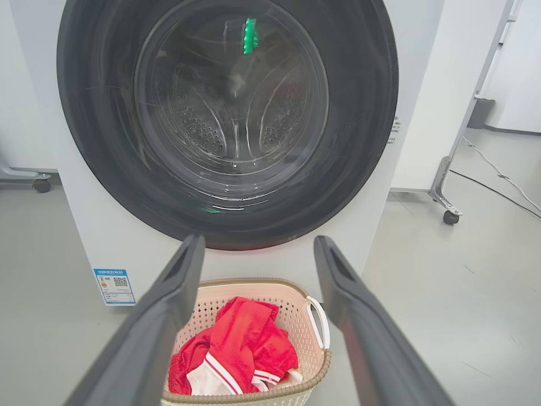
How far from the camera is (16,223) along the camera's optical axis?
789 millimetres

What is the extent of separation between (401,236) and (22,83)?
1.372 metres

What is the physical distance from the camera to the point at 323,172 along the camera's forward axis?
46.8 cm

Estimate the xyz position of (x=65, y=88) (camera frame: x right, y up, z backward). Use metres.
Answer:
(-0.288, 0.161, -0.380)

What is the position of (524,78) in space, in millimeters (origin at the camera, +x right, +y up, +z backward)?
(2385, 1171, -2583)

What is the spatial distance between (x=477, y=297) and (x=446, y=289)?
0.291ft

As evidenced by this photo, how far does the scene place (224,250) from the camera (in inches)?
21.74

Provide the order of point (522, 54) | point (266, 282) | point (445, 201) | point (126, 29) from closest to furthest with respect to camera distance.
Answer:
point (126, 29) → point (266, 282) → point (445, 201) → point (522, 54)

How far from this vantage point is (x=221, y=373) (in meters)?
0.417

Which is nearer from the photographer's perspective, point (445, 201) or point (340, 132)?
point (340, 132)

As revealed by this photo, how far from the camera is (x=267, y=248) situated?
1.843 feet

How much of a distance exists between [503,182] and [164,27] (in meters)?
1.974

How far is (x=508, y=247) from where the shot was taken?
103.9 cm

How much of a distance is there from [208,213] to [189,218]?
0.125 ft

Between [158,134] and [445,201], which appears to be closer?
[158,134]

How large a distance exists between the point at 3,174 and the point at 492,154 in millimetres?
2998

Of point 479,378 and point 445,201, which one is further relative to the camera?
point 445,201

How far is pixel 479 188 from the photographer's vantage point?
5.110 ft

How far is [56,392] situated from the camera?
0.409 meters

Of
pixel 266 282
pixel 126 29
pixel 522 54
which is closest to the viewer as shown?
pixel 126 29

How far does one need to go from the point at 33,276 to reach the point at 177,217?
436 mm

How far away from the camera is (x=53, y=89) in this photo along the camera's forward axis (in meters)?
0.405

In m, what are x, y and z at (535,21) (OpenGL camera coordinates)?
(2.310, 1.589, -2.365)
